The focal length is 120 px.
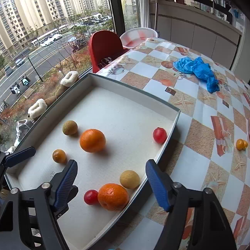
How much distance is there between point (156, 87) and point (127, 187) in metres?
0.22

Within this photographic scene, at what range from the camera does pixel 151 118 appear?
21.1 centimetres

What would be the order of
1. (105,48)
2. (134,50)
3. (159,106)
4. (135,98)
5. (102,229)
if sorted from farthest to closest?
1. (105,48)
2. (134,50)
3. (135,98)
4. (159,106)
5. (102,229)

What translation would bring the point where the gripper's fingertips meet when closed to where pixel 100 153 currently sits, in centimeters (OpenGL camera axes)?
(-2.3, -0.1, -5.1)

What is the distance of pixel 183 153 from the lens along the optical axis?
176mm

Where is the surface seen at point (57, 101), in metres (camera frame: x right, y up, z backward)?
(-0.131, 0.047, -0.200)

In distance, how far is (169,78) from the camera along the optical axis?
0.28 meters

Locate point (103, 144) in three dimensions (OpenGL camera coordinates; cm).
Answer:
(-3.0, -2.9, -16.8)

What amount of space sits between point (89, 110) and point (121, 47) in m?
0.89

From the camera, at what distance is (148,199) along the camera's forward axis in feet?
0.47

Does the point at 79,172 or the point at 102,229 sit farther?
the point at 79,172

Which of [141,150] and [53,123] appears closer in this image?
[141,150]

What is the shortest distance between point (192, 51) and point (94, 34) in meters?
0.66

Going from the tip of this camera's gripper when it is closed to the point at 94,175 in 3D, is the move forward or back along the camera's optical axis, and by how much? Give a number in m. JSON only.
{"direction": "forward", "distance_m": 0.032}

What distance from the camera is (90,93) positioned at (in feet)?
0.82

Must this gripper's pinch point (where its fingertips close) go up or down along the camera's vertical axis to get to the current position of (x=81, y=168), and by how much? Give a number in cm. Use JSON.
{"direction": "down", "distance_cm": 2.4}

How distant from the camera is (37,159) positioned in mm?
169

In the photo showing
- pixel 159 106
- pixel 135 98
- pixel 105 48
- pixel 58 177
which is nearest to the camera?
pixel 58 177

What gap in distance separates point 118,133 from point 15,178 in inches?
9.27

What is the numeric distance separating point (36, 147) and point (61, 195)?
175 mm

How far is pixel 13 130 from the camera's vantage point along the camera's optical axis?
0.95 metres

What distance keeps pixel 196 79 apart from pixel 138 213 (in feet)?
1.15

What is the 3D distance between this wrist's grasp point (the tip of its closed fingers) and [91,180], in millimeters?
58

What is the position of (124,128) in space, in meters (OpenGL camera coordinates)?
(0.000, -0.007, -0.200)

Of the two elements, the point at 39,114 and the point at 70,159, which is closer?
the point at 70,159

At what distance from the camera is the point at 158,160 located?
0.473 feet

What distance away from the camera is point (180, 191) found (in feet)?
0.22
